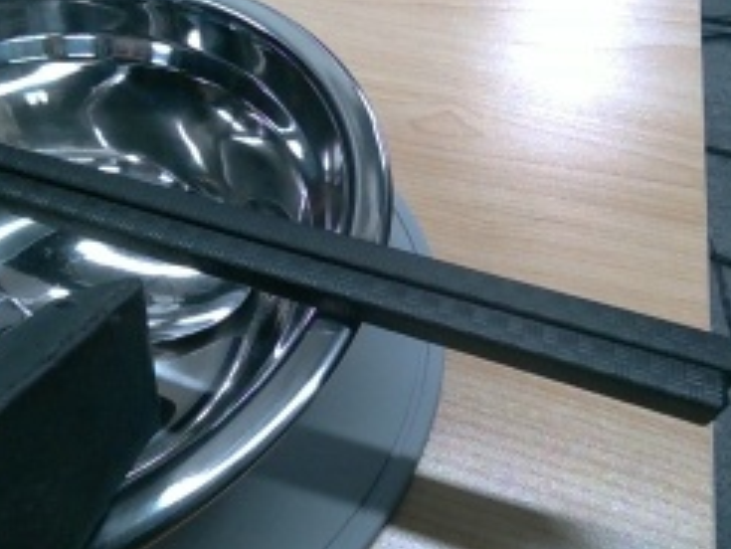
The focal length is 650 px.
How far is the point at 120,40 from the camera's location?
0.153 metres

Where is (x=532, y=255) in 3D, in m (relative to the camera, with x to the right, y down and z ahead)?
(0.044, -0.005, 0.167)

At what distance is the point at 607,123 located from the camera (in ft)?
0.644

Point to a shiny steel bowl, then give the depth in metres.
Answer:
(114, 102), 0.158 metres

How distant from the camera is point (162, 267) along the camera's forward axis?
13.2cm

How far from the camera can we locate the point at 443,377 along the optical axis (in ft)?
0.479

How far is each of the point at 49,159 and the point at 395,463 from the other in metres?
0.084

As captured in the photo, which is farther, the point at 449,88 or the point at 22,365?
the point at 449,88

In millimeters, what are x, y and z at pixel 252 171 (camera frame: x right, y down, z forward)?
(-25, -23, 149)

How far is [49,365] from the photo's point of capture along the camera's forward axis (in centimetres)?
6.8

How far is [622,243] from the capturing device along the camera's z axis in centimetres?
16.9

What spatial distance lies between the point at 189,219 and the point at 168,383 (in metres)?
0.058

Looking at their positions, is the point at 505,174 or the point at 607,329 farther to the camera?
the point at 505,174

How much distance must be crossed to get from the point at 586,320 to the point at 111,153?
0.408ft

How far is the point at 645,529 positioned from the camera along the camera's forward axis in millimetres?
127

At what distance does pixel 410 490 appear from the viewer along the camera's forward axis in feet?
0.431

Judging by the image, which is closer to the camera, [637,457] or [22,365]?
[22,365]

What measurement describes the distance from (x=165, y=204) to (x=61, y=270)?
0.047m

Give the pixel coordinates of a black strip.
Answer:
(264, 261)
